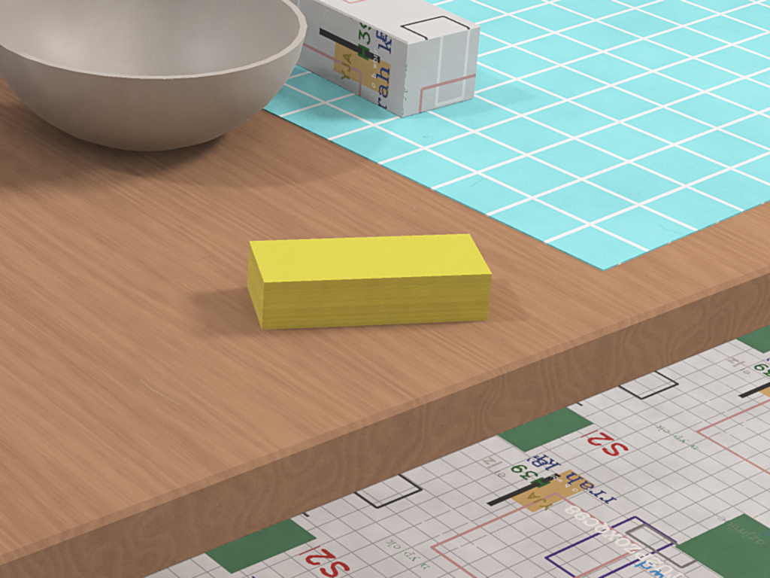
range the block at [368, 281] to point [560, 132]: 21.3 cm
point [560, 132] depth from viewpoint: 97.0 cm
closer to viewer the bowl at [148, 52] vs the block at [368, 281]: the block
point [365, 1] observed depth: 100.0 cm
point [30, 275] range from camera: 81.3 cm
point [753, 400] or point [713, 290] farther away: point [753, 400]
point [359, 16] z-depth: 98.1 cm
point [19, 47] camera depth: 95.0 cm
